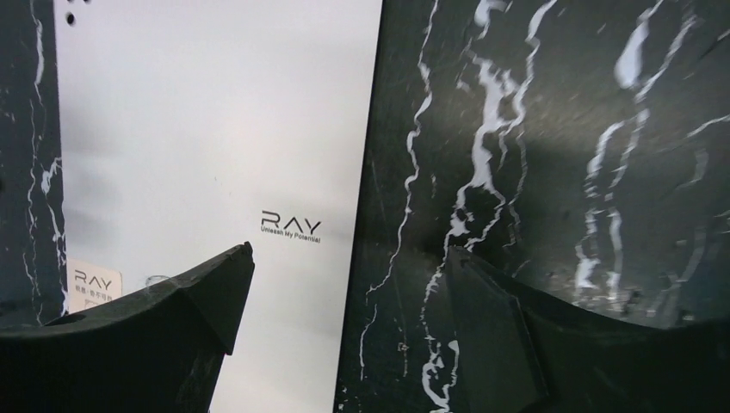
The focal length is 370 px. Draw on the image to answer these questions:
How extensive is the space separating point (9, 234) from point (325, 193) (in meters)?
0.34

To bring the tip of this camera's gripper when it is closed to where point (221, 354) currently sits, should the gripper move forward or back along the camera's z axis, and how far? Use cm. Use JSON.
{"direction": "back", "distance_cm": 2.9}

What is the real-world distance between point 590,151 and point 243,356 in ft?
0.81

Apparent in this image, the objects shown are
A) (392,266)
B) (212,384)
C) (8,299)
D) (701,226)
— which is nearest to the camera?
(212,384)

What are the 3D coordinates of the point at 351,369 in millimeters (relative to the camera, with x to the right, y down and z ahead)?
(-9, 103, 240)

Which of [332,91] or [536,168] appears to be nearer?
[536,168]

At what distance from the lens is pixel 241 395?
0.27m

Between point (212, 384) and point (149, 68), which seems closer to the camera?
point (212, 384)

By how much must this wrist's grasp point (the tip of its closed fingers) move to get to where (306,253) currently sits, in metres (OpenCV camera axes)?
(-0.029, 0.009, 0.083)

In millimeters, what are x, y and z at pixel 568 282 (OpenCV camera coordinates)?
(102, 36, 187)

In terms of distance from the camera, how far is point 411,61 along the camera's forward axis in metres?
0.20

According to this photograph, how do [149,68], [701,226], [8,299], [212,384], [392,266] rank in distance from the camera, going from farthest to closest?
[8,299], [149,68], [392,266], [701,226], [212,384]

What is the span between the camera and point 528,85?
180mm

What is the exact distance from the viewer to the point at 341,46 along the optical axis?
204 millimetres

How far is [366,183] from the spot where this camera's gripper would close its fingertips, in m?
0.07

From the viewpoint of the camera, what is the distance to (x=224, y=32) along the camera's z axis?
22.9 centimetres

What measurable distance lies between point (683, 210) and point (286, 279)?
21.2cm

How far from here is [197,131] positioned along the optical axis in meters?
0.25

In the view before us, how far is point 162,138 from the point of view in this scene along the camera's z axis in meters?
0.26

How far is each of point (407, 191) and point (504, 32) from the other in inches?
3.64

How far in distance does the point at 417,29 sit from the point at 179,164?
0.18m

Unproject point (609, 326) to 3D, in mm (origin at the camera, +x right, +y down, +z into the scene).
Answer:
(45, 21, 67)

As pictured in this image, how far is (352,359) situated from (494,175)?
0.473ft

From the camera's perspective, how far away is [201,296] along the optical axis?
0.334 ft

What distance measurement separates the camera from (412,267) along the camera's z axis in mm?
215

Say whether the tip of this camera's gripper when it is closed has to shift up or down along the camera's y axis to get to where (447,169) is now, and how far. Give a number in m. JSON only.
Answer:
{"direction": "up", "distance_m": 0.040}

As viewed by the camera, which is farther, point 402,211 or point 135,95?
point 135,95
